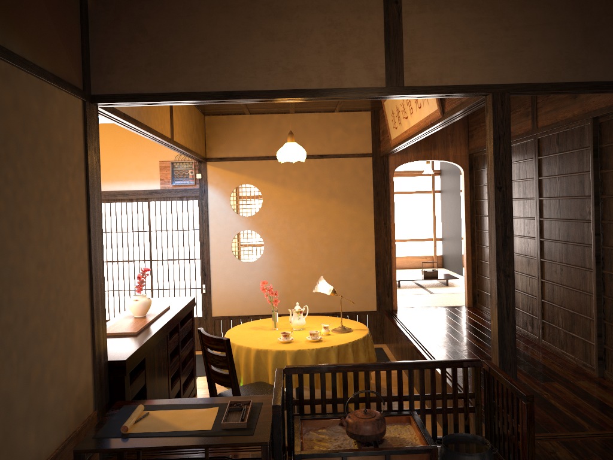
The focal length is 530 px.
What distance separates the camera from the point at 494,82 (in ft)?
9.88

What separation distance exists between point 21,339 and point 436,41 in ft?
8.37

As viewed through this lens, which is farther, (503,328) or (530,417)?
(503,328)

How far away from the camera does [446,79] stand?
3.00 meters

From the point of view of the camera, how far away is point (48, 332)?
2.40 m

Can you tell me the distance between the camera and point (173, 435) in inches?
97.7

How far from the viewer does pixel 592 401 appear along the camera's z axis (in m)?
3.62

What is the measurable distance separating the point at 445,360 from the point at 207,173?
4.57 meters

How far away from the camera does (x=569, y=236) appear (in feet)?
14.7

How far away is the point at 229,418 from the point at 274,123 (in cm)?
475

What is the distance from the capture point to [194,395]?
5.18m

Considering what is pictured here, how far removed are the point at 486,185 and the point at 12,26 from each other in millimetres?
5511

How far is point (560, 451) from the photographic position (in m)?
2.92

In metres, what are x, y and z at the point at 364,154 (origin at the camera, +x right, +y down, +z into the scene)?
(0.75, -0.78, 6.88)

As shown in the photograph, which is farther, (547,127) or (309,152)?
(309,152)

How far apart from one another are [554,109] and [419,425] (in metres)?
3.25

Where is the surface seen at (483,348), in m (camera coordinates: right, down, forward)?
(1.67, 1.26, 4.99)

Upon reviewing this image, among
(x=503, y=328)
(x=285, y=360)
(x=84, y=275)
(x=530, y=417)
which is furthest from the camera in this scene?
(x=285, y=360)

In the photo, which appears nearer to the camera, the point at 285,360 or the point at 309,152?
the point at 285,360

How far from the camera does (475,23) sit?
3.00m

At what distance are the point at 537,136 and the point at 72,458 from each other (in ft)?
14.8

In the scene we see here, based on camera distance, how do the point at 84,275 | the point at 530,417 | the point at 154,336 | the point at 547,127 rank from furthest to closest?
1. the point at 547,127
2. the point at 154,336
3. the point at 84,275
4. the point at 530,417

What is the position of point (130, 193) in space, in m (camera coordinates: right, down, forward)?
(-2.26, -0.27, 6.82)
